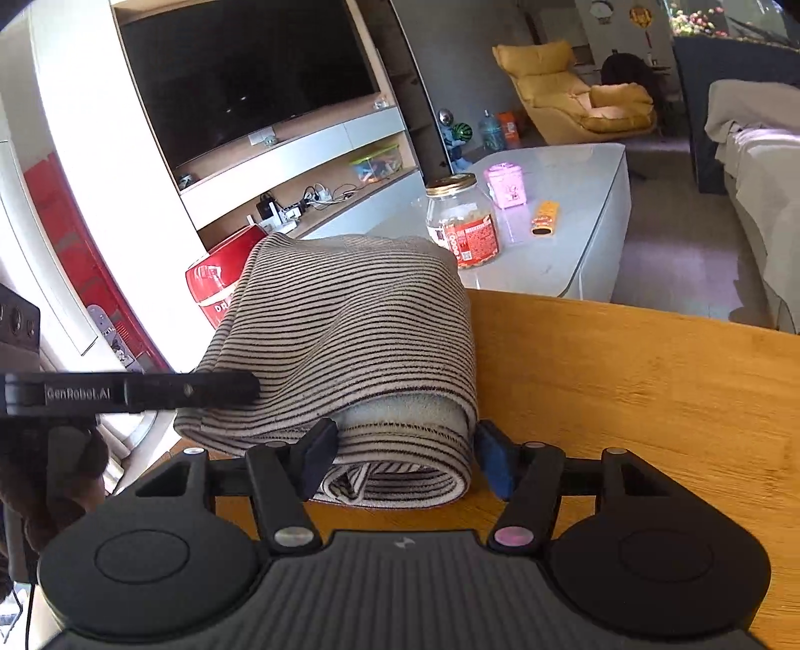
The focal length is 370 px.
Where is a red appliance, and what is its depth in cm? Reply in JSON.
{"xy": [212, 278], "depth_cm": 79.7}
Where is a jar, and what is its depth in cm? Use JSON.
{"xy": [459, 215], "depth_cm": 56.6}
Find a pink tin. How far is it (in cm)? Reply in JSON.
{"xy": [504, 177], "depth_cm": 75.2}
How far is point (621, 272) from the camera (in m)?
1.16
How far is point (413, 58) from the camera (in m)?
2.43
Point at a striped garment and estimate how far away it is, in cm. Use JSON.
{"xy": [354, 330], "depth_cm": 17.5}
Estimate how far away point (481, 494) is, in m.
0.16
